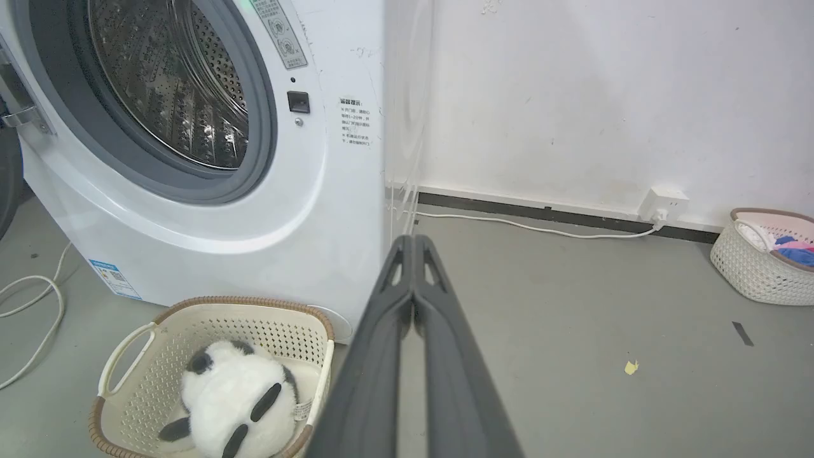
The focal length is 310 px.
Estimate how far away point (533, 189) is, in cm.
90.0
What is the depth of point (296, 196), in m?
0.413
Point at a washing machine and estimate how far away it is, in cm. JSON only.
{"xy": [216, 118], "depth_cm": 62.8}
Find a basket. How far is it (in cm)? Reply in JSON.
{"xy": [287, 326], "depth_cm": 53.7}
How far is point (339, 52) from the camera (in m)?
0.278
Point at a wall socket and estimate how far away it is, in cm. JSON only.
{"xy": [665, 198], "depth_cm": 82.4}
